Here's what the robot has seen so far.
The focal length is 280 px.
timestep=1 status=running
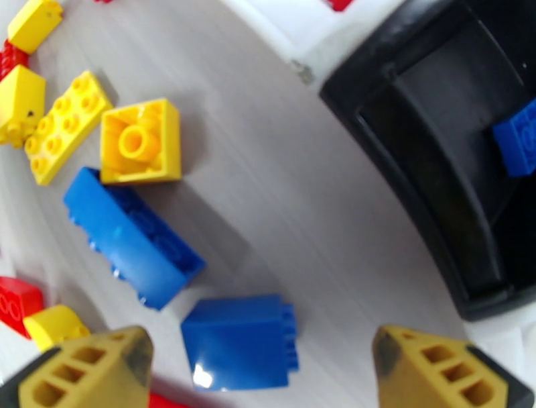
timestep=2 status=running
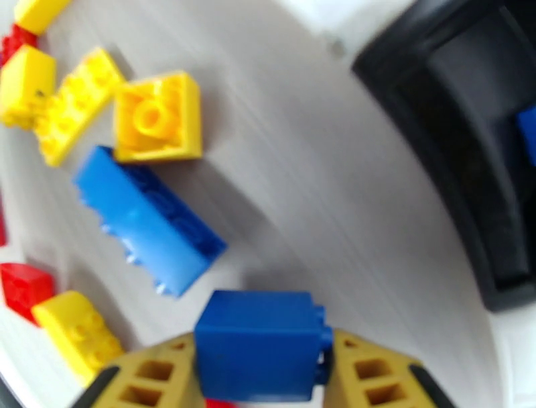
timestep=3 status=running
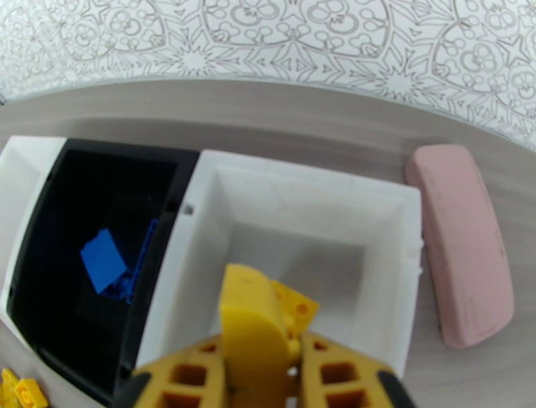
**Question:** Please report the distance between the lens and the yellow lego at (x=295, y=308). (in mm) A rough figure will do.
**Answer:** 149

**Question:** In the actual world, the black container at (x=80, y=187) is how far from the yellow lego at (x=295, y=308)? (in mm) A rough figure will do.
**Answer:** 179

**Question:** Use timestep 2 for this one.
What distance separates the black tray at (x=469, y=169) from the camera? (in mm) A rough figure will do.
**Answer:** 72

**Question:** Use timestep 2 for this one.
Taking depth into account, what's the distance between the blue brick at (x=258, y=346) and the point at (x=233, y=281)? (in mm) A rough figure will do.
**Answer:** 48

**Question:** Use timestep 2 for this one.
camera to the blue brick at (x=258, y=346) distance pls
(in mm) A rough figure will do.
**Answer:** 75

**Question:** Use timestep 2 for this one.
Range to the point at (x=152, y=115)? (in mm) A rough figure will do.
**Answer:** 101

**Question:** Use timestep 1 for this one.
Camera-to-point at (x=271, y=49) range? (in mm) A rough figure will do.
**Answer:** 123

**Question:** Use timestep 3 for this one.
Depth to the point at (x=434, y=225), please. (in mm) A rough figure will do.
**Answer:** 176

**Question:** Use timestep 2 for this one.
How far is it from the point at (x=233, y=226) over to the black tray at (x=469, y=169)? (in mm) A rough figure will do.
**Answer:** 95

